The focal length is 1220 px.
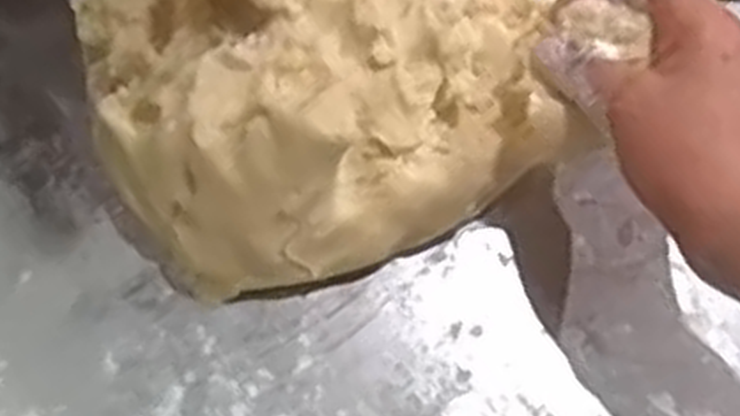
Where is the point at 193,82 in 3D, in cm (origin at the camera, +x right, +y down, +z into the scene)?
(-7.5, -5.4, 52.0)

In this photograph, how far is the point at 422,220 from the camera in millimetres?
539

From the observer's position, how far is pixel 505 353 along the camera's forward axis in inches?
21.85

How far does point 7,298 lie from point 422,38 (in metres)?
0.224

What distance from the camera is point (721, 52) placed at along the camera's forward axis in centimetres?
45.8

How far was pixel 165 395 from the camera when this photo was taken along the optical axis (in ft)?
1.790

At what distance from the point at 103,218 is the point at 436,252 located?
15.7 cm

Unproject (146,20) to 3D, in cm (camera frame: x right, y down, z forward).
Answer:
(-10.4, -8.7, 56.2)

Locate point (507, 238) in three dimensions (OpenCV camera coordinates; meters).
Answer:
(0.064, 0.014, 0.572)

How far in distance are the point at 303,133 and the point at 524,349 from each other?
0.494ft

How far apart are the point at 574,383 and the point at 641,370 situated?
3.1cm

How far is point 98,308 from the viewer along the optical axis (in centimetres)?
55.9

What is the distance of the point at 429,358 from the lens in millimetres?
554

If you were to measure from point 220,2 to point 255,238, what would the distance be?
0.373ft

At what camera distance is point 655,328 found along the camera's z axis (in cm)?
56.0

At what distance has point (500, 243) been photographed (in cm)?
57.2

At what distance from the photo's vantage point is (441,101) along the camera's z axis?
1.730ft
